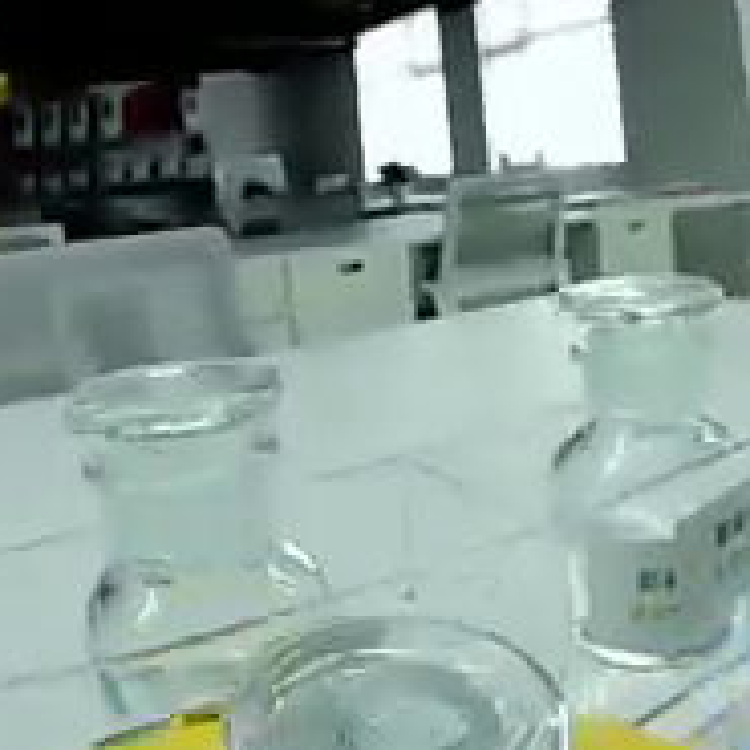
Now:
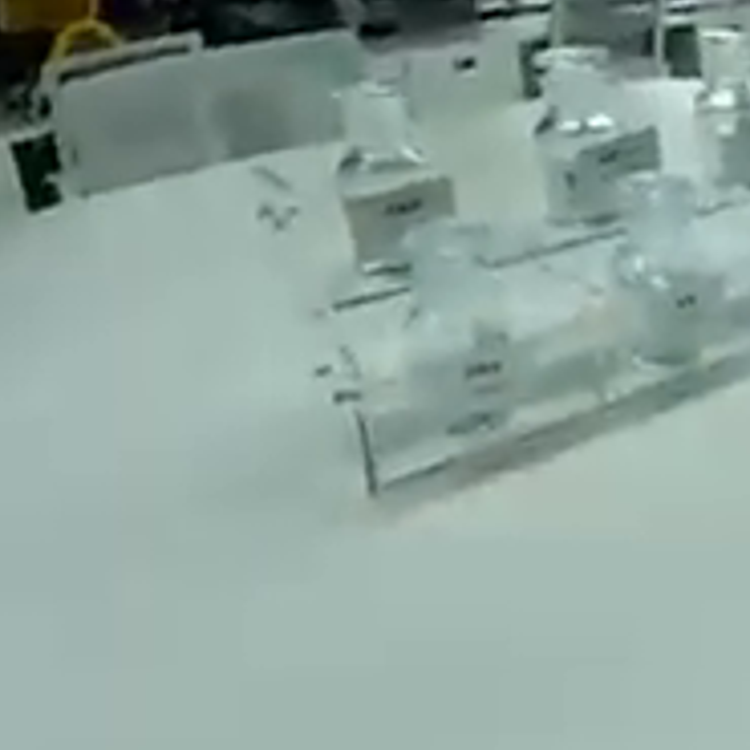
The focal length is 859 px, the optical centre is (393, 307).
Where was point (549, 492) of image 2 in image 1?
out of view
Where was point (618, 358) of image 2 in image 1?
out of view
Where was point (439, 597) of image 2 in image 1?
out of view
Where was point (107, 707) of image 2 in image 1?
out of view
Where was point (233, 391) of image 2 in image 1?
out of view
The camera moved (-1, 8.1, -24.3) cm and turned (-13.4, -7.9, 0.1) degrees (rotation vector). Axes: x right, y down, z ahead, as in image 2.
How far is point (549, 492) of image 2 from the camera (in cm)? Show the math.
Same point in image 1: out of view, so can't triangulate
Depth ~ 33.6 cm
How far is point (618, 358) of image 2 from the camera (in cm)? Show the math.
Same point in image 1: out of view, so can't triangulate
Depth ~ 38.1 cm
